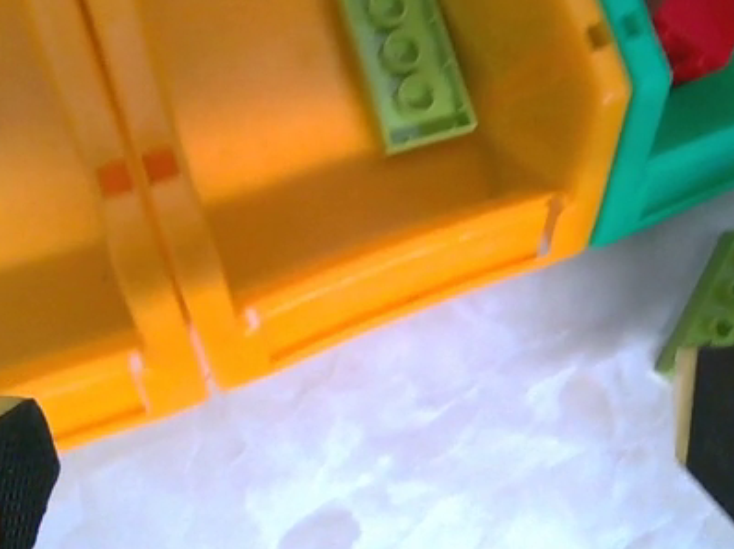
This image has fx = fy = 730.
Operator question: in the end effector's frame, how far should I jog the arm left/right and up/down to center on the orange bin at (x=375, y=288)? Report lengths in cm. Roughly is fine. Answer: left by 1 centimeter; down by 4 centimeters
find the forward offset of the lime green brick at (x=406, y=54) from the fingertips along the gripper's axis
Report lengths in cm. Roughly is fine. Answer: 17 centimeters
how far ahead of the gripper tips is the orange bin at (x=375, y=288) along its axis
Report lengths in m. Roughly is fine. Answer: 0.10 meters
